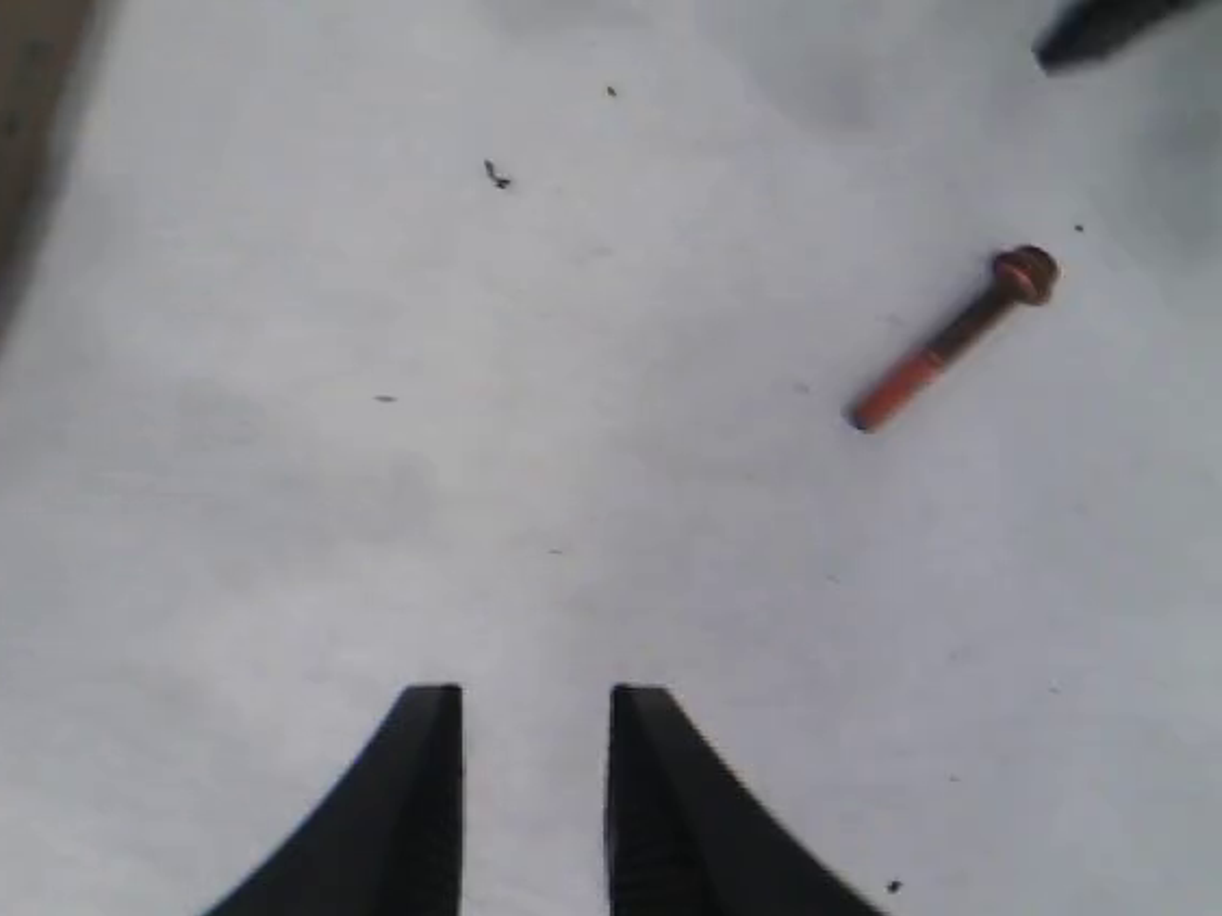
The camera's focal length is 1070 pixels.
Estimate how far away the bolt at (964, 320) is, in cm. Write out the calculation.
Real span: about 7.9 cm
Endpoints: (850, 408), (1050, 255)
Span in the image = sqrt((1050 - 850)^2 + (408 - 255)^2) = 252 px
Depth = focal length * real span / span in the image = 1070 * 7.9 / 252 = 33.5 cm
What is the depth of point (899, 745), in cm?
32.1
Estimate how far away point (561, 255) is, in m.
0.34
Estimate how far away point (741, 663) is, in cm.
32.2
